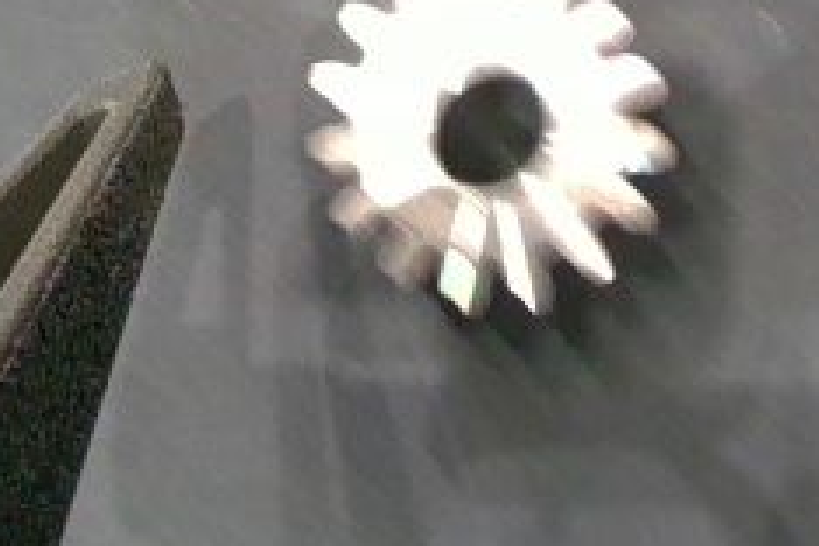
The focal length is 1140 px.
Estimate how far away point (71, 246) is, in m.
0.098
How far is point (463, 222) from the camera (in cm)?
13.6
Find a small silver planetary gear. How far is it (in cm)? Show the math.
Position in the image: (491, 145)
Edge pixels: (378, 242), (613, 7)
Size in pixels = sqrt((613 - 378)**2 + (242 - 7)**2) = 332 px
Actual size ~ 4.0 cm
Distance = focal length * actual size / size in pixels = 1140 * 4.0 / 332 = 13.7 cm
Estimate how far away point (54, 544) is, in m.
0.093
